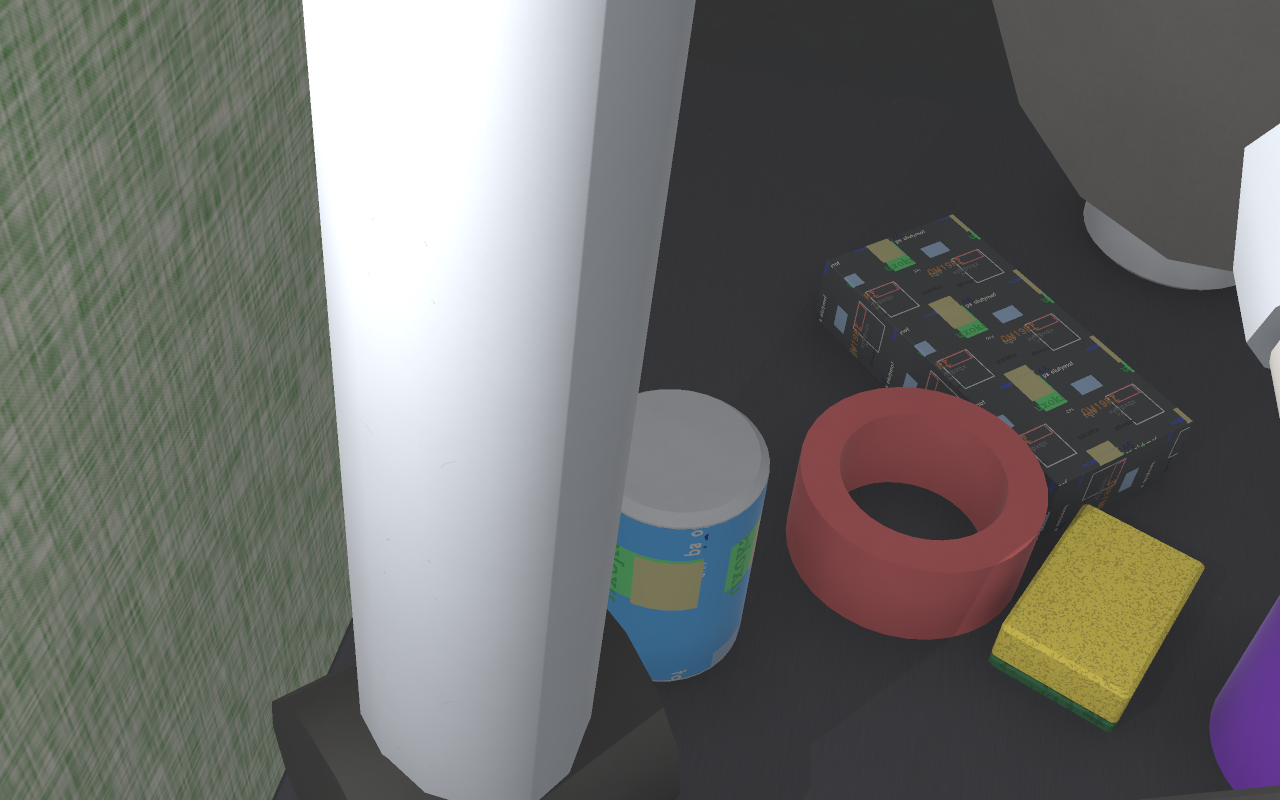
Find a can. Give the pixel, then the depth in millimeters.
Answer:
(687, 530), 554 millimeters

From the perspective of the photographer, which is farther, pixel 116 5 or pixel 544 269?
pixel 116 5

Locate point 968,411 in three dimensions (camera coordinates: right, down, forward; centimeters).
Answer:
(15.4, 0.5, 69.0)

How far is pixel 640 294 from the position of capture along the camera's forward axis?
30.7cm

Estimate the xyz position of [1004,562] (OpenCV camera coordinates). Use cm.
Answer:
(15.6, 7.0, 62.9)

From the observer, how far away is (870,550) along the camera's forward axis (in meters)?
0.627

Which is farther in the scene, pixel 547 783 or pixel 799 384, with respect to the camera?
pixel 799 384

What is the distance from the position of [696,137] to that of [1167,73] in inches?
26.96

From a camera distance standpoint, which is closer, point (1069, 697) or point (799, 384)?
point (1069, 697)

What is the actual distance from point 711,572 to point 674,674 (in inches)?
2.64

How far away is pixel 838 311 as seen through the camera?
30.73 inches

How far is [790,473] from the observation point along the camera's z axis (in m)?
0.720

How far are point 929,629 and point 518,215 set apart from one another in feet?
1.427

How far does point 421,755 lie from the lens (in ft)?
1.360

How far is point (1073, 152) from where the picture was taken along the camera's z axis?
26.4 centimetres

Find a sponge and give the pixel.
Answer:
[1095, 616]

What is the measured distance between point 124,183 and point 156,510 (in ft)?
0.674

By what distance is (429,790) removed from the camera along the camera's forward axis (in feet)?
1.405

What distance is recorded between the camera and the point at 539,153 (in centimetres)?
25.5
